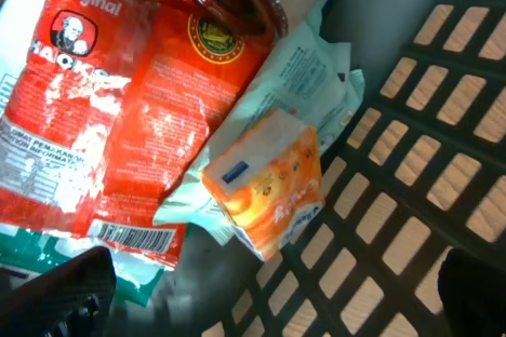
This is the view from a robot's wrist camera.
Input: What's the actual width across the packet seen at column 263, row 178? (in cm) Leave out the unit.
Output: 5.1
